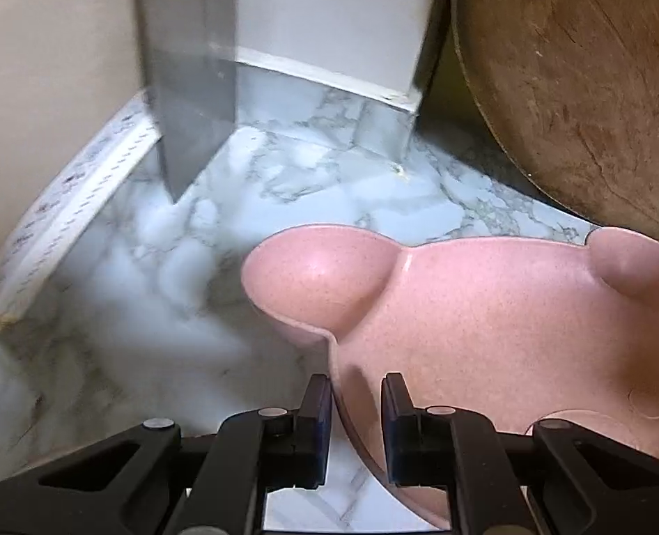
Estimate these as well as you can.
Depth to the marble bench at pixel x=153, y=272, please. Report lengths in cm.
30.0 cm

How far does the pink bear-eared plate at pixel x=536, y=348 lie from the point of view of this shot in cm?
20.7 cm

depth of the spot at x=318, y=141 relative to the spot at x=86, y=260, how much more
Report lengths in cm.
11.9 cm

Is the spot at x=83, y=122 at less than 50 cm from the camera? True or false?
true

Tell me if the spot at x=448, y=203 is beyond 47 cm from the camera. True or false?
false

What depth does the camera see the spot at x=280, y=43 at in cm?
34.0 cm

